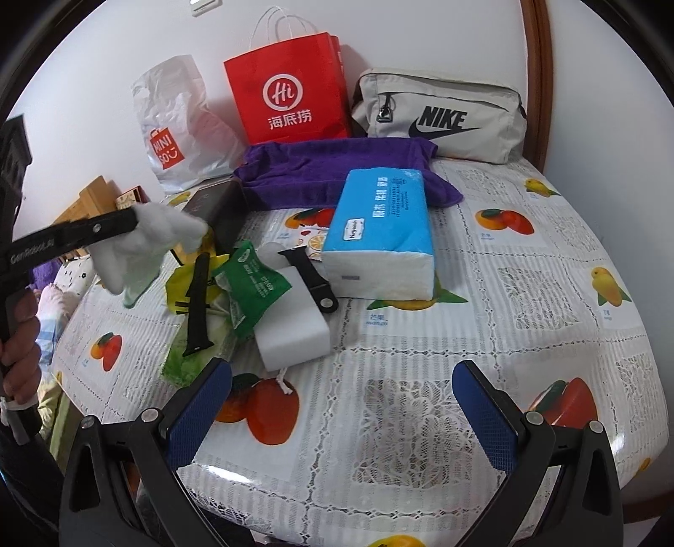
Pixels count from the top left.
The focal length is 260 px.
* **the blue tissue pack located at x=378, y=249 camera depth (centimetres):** 19
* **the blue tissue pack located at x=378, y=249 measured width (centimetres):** 8
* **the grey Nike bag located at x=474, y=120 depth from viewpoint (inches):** 14
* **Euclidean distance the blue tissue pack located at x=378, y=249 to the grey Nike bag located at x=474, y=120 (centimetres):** 40
